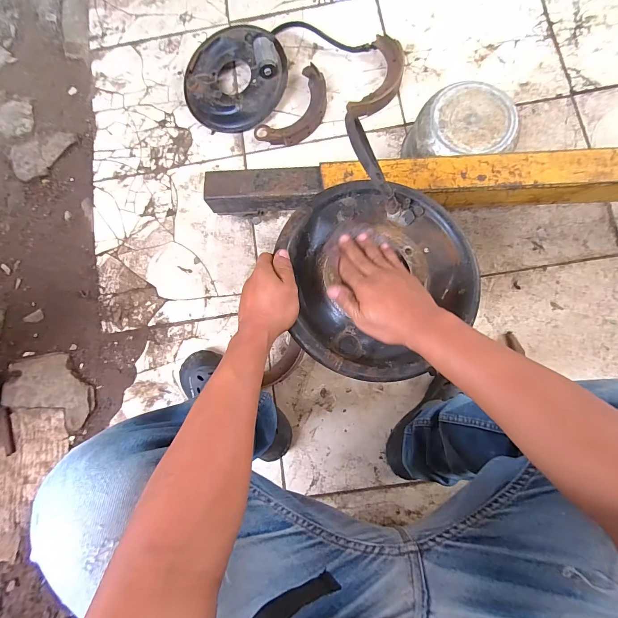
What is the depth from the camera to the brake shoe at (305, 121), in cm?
81.5
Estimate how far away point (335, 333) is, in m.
0.401
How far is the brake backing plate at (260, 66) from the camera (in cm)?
82.3
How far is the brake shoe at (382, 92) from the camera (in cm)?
80.8
